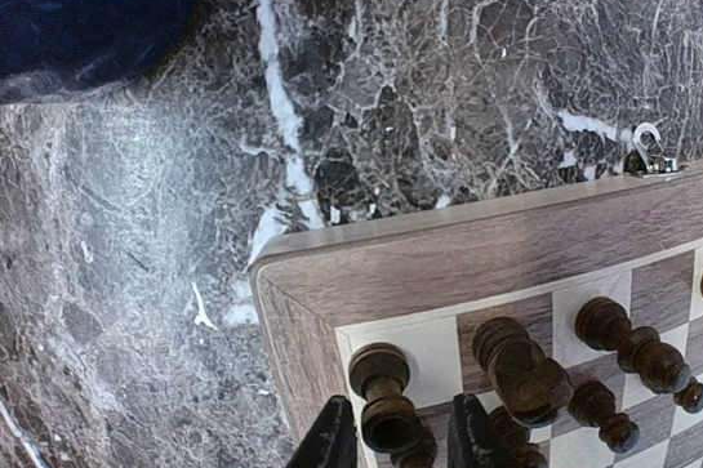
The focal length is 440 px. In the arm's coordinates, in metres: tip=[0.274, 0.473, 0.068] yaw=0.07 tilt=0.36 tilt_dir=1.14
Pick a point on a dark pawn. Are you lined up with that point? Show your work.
Dark pawn: at (591, 408)
Where the gripper would land: (402, 414)
Error right in the image: about 0.067 m
Error up in the image: about -0.025 m
Image right, in the arm's axes = (cos(yaw), sin(yaw)) = (cos(0.07), sin(0.07)) = (0.998, 0.070)
Image up, in the arm's axes = (-sin(yaw), cos(yaw)) = (-0.070, 0.998)
Move = error right * image right + error up * image up = 0.067 * (0.998, 0.070) + (-0.025) * (-0.070, 0.998) = (0.069, -0.020) m
Goal = tip + move = (0.274, 0.473) + (0.069, -0.020) = (0.343, 0.453) m
Length of the move = sqrt(0.069^2 + (-0.020)^2) = 0.072 m
Lined up (within 0.02 m)? 0.072 >= 0.02, so no
